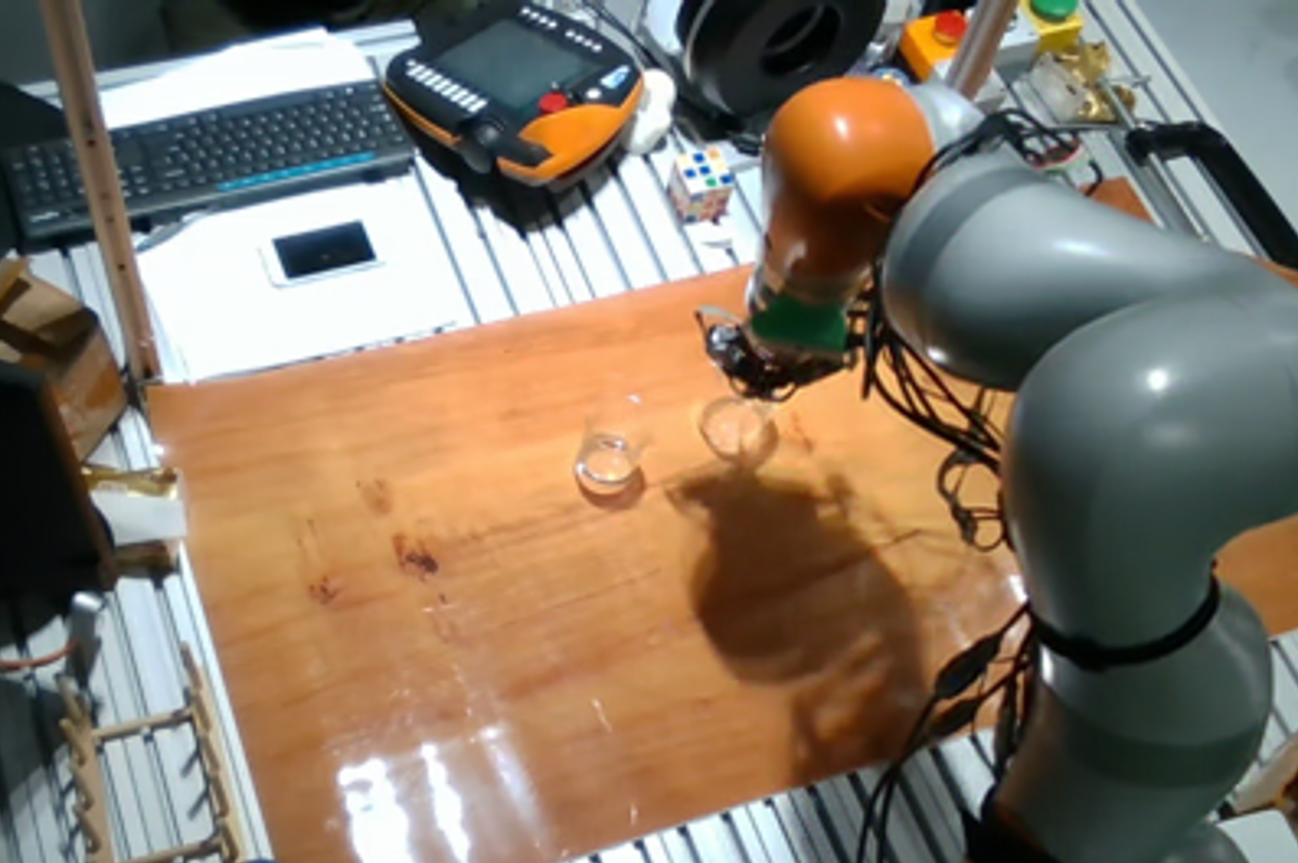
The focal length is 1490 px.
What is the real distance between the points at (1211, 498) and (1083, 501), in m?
0.063
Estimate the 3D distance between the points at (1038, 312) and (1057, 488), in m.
0.165
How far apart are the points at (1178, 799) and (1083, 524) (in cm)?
21.5
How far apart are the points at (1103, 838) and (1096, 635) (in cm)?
15.0
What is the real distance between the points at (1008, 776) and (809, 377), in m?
0.550
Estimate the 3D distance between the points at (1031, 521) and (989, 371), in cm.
16.2
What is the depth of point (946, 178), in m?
0.950
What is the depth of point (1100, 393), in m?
0.757
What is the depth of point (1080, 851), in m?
0.911
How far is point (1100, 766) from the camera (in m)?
0.888
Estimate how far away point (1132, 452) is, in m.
0.746
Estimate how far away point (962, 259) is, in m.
0.908
